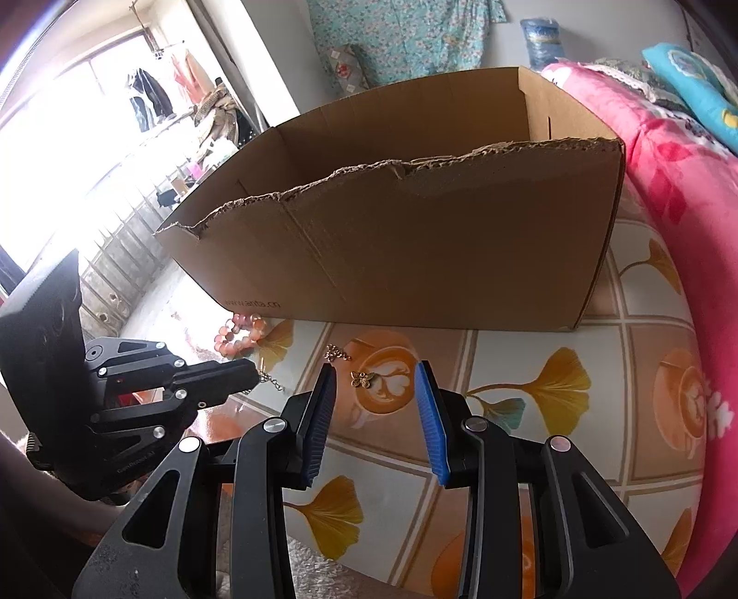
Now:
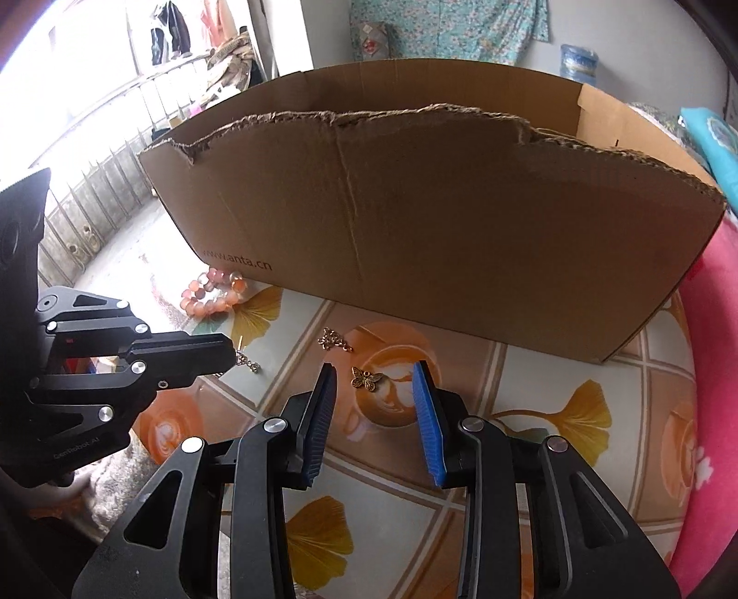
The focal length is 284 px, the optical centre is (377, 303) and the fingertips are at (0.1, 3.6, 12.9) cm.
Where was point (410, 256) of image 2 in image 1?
[368, 277]
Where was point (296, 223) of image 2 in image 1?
[284, 269]
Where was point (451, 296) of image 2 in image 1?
[413, 300]
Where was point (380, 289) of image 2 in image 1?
[360, 306]
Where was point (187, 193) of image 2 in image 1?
[200, 261]
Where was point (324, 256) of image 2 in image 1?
[312, 289]
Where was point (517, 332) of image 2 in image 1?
[483, 318]
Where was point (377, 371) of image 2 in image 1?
[370, 371]
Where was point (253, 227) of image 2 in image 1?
[256, 278]
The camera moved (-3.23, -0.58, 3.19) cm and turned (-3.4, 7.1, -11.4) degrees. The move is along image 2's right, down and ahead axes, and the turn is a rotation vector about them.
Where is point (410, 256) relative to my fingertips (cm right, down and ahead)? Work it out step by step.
In image 1: (368, 277)
Lens distortion: small
Without the rotation = (368, 277) rotated by (3.4, -7.1, 11.4) degrees = (340, 255)
Shift in x = 340 − 410 = -70 px
Pixels from centre = 340 − 377 = -37 px
Depth = (focal length × move right − pixels from centre × move ahead) ÷ shift = (284 × (-3.23) − (-37) × 3.19) ÷ (-70) = (-917.32 − (-118.03)) ÷ (-70) = -799.29 ÷ (-70) = 11.4 cm
Right of the camera = (x − centre x) × depth ÷ focal length = (410 − 377) × 11.4 ÷ 284 = 1.3 cm
Down from the camera = (y − centre y) × depth ÷ focal length = (256 − 303) × 11.4 ÷ 284 = -1.9 cm
From the fingertips = (right, down, depth) − fingertips = (1.3, -1.9, 11.4) − (0.1, 3.6, 12.9) = (1.2, -5.5, -1.5) cm
Between the fingers? no
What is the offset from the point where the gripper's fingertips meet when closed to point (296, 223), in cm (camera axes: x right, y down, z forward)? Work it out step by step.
In image 1: (284, 269)
Lens distortion: small
Without the rotation = (284, 269) rotated by (3.4, -7.1, 11.4) degrees = (253, 227)
Shift in x = 253 − 296 = -43 px
Pixels from centre = 253 − 377 = -124 px
Depth = (focal length × move right − pixels from centre × move ahead) ÷ shift = (284 × (-3.23) − (-124) × 3.19) ÷ (-43) = (-917.32 − (-395.56)) ÷ (-43) = -521.76 ÷ (-43) = 12.1 cm
Right of the camera ≈ -3.7 cm
Down from the camera ≈ -3.6 cm
From the fingertips = (right, down, depth) − fingertips = (-3.7, -3.6, 12.1) − (0.1, 3.6, 12.9) = (-3.8, -7.2, -0.8) cm
Between the fingers? no
